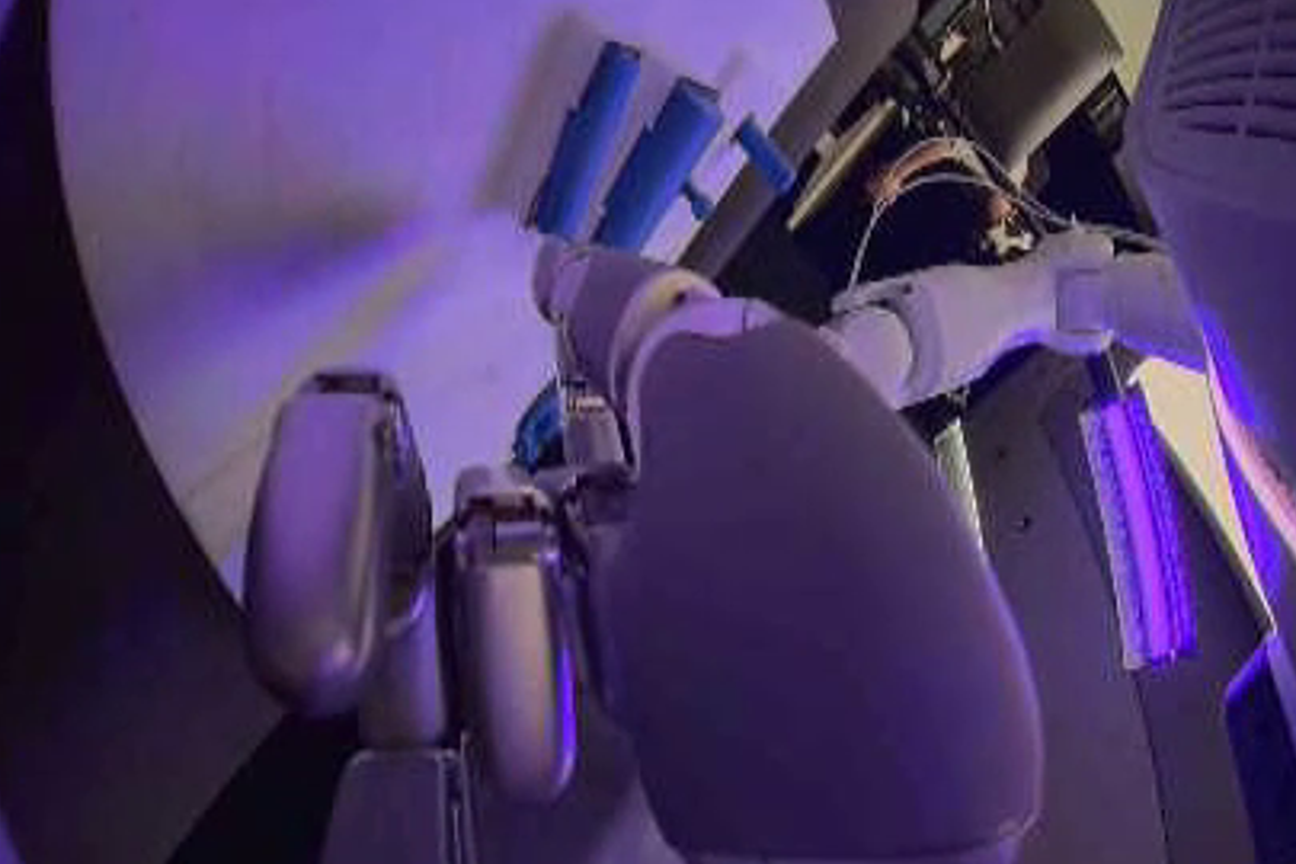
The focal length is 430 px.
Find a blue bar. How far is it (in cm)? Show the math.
Position in the image: (660, 161)
Edges: (629, 153), (682, 184)
Apparent span = √((682 − 629)² + (184 − 153)²) = 61 px
Physical span ≈ 2.1 cm
Distance from the camera = focal length × physical span ÷ apparent span = 430 × 2.1 ÷ 61 = 14.8 cm
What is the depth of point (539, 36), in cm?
9.2
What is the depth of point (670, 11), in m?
0.12
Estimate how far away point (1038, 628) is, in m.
1.43
